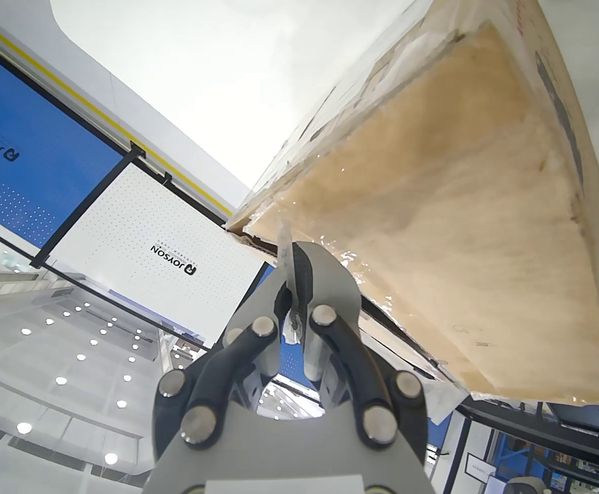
Input: Which one's nearer, pixel (68, 188) or pixel (295, 430)? Reply in plain English.
Output: It's pixel (295, 430).
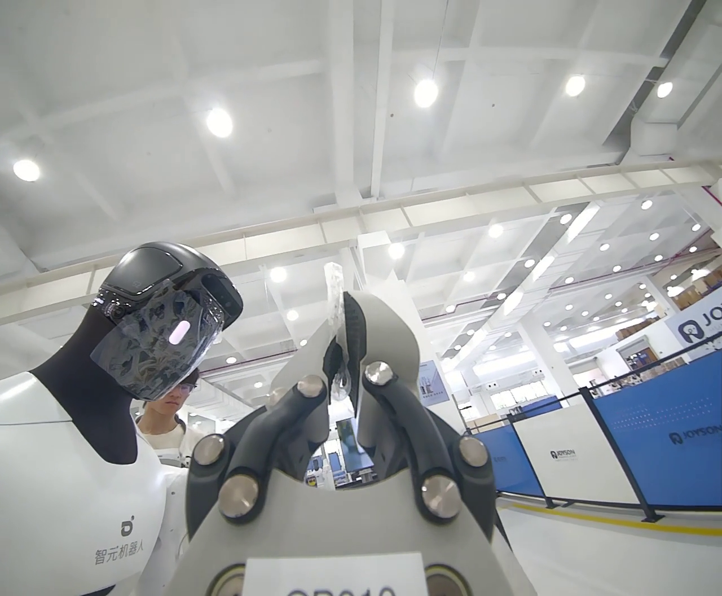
Input: Which one's nearer, pixel (133, 197) or pixel (114, 410)? Reply in plain English.
Output: It's pixel (114, 410).
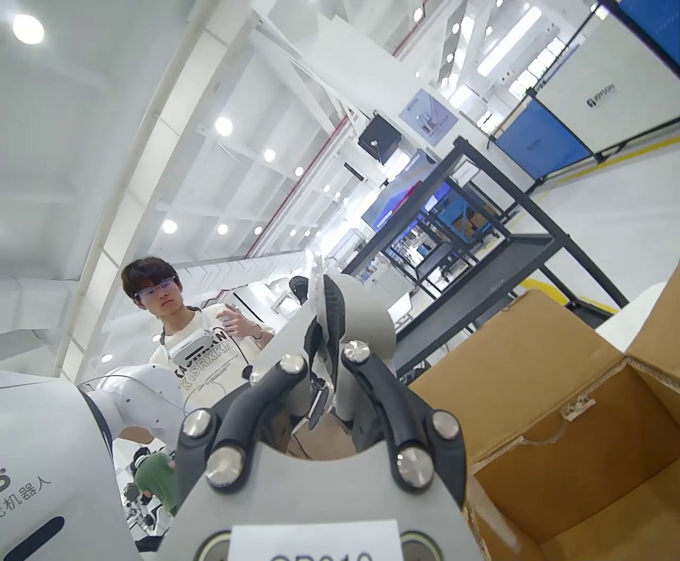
Input: Which one's nearer, pixel (191, 438) or pixel (566, 486)? Reply in plain English.
Output: It's pixel (191, 438).
